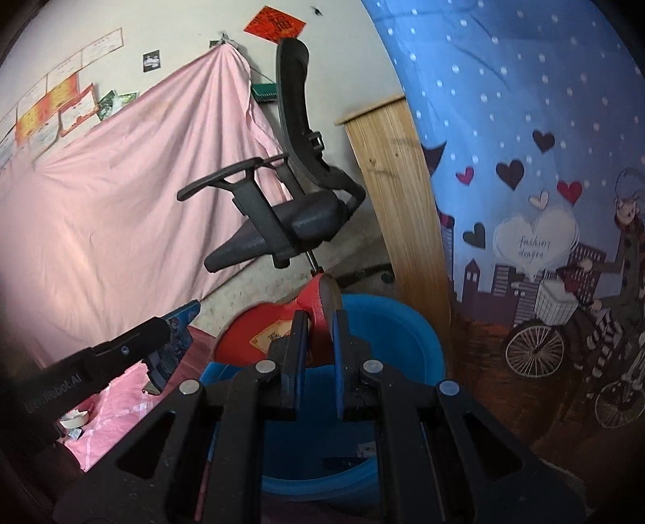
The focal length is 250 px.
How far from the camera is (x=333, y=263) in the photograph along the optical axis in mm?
1477

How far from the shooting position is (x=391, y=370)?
0.241 feet

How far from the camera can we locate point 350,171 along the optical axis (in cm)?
140.1

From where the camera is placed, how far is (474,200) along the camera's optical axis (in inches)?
7.82

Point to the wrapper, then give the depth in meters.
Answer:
(177, 335), 0.142 meters

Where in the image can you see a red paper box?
(277, 335)

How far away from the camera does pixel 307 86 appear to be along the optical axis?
119.4 cm

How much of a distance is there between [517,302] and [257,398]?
27.7cm

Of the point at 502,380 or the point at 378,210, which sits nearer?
the point at 502,380

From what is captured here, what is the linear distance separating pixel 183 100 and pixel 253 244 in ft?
3.038

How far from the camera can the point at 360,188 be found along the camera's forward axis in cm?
74.1

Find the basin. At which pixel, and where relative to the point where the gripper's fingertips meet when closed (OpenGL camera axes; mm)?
(403,335), offset (93, -51, -126)

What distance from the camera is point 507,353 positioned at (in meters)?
0.228

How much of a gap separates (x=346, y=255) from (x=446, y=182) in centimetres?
130.1

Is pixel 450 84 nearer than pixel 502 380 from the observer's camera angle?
Yes

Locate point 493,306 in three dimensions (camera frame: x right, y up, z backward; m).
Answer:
(0.198, -0.056, -0.225)

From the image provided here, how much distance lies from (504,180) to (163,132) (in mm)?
1279

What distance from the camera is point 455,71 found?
149 millimetres

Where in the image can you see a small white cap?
[75, 419]

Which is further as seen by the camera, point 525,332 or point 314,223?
point 314,223

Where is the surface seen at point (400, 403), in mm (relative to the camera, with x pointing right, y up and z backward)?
(23, -40, -57)
